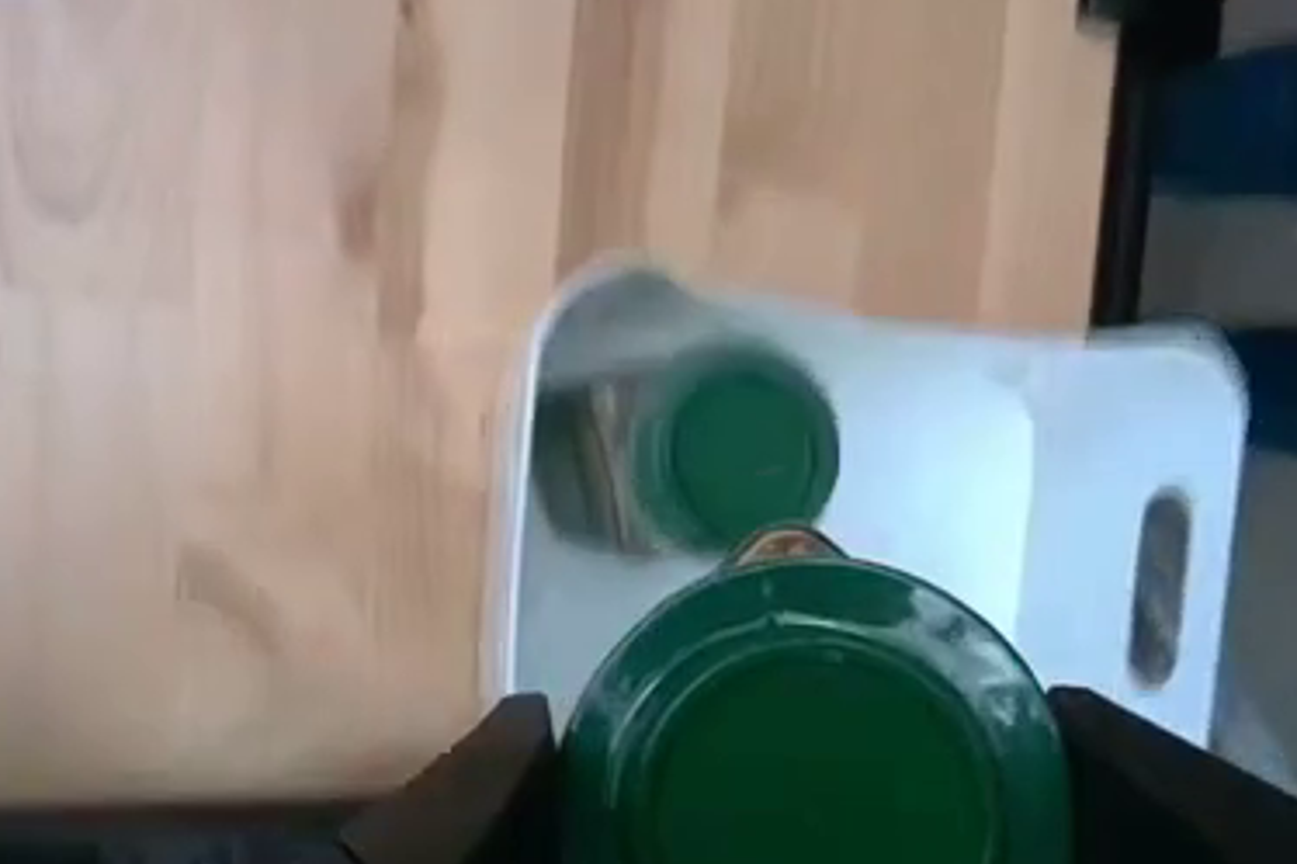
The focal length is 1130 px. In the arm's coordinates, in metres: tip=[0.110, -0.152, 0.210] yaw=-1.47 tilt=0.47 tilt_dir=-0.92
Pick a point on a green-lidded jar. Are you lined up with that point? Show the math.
Green-lidded jar: at (809, 817)
Going straight down, the gripper lands at: (786, 752)
Gap right in the image: about -0.007 m, ignoring height (the point only appears right of the landing spot because of the viewpoint)
Gap up in the image: about 0.000 m
Image right, in the arm's axes = (cos(yaw), sin(yaw)) = (cos(-1.47), sin(-1.47)) = (0.101, -0.995)
Image up, in the arm's axes = (-sin(yaw), cos(yaw)) = (0.995, 0.101)
Move = gap right * image right + gap up * image up = -0.007 * (0.101, -0.995) + 0.000 * (0.995, 0.101) = (-0.001, 0.007) m
Goal = tip + move = (0.110, -0.152) + (-0.001, 0.007) = (0.109, -0.145) m
Length of the move = sqrt((-0.001)^2 + 0.007^2) = 0.007 m
Lined up (within 0.02 m)? 0.007 < 0.02, so yes
